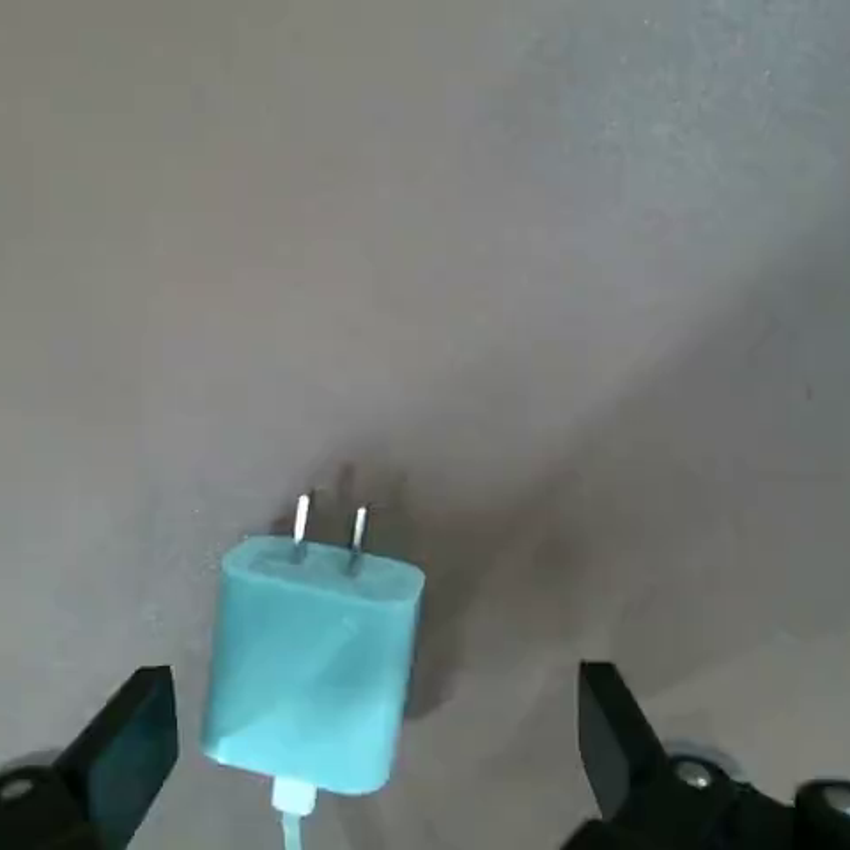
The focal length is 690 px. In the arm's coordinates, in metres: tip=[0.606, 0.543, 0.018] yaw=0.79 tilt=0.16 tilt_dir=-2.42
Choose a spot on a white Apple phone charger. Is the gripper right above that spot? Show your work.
White Apple phone charger: at (316, 664)
Spot straight below the gripper: (382, 668)
Error right in the picture ≈ -0.009 m
Error up in the picture ≈ 0.008 m
Picture right, in the arm's axes = (cos(yaw), sin(yaw)) = (cos(0.79), sin(0.79)) = (0.704, 0.710)
Picture up, in the arm's axes = (-sin(yaw), cos(yaw)) = (-0.710, 0.704)
Move = error right * picture right + error up * picture up = -0.009 * (0.704, 0.710) + 0.008 * (-0.710, 0.704) = (-0.012, -0.001) m
New position = tip + move = (0.606, 0.543) + (-0.012, -0.001) = (0.594, 0.542) m
Distance to move = sqrt((-0.012)^2 + (-0.001)^2) = 0.012 m
Lined up (within 0.02 m)? 0.012 < 0.02, so yes
